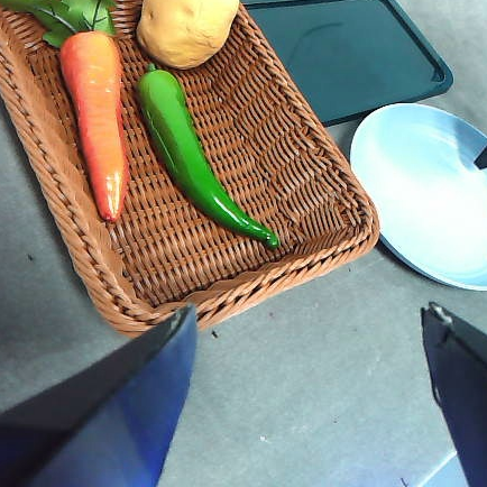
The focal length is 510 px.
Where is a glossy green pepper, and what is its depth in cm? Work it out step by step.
Position in the image: (166, 116)
Edge pixels: (142, 77), (241, 234)
Size in the image = √((241 − 142)² + (234 − 77)²) = 186 px
Real size ≈ 13.5 cm
Depth = focal length × real size ÷ size in the image = 510 × 13.5 ÷ 186 = 37.0 cm
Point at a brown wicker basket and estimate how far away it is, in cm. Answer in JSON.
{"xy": [164, 257], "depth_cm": 33.7}
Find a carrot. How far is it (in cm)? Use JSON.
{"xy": [90, 54], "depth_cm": 34.6}
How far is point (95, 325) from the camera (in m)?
0.311
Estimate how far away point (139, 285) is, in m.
0.321
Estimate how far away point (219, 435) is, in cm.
30.5
